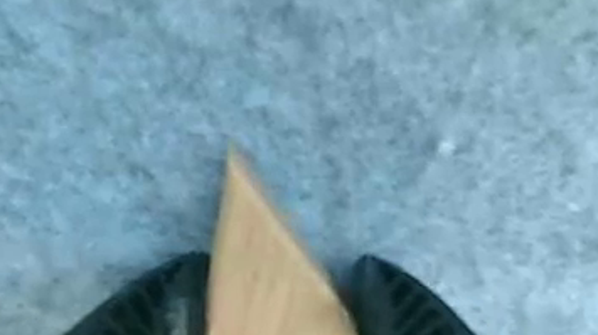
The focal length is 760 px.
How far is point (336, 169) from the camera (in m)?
0.11
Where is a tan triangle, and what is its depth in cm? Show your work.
Location: (277, 315)
Opposite edges: (209, 296), (348, 318)
Size in the image = √((348 − 209)² + (318 − 296)²) = 141 px
Physical size ≈ 2.0 cm
Distance = focal length × physical size / size in the image = 760 × 2.0 / 141 = 10.8 cm
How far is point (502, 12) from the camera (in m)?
0.11
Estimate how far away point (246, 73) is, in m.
0.11
